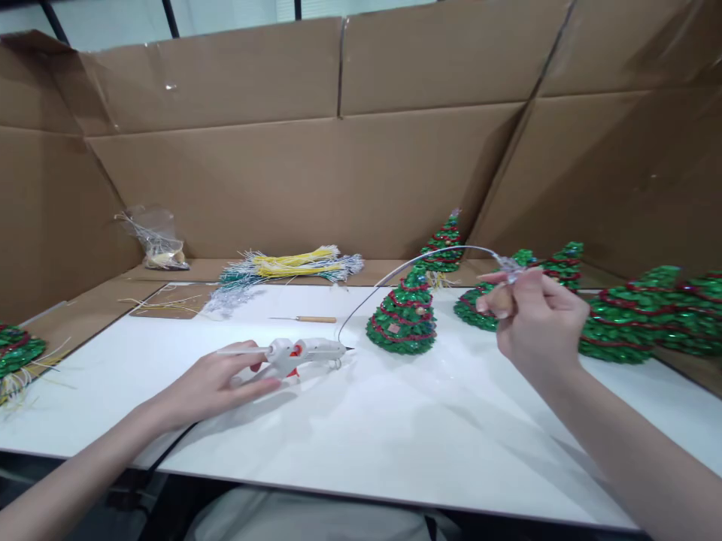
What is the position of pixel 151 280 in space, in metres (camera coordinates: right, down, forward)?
(-0.546, 0.038, 0.496)

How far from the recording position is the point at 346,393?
0.302 m

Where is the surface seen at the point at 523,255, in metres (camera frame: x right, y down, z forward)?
(0.223, -0.030, 0.421)

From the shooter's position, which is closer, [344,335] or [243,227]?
[344,335]

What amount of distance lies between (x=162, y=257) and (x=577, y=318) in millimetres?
774

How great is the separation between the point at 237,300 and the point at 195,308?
0.284 feet

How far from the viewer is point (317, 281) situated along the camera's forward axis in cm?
55.8

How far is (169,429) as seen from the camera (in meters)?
0.176

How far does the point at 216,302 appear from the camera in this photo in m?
0.439

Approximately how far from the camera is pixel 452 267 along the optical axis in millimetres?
668

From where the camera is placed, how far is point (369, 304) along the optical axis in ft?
1.591

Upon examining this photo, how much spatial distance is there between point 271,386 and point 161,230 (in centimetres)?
66.6

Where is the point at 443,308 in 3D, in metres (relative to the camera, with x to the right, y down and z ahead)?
(0.145, 0.096, 0.508)

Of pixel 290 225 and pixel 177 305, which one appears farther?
pixel 290 225

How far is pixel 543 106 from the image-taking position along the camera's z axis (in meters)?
0.536

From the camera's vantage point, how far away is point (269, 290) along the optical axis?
504 millimetres

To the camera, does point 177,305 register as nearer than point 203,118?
Yes

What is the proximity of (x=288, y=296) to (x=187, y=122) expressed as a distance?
655mm

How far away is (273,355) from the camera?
24.2cm

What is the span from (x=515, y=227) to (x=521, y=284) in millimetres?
514

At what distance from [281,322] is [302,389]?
0.155m
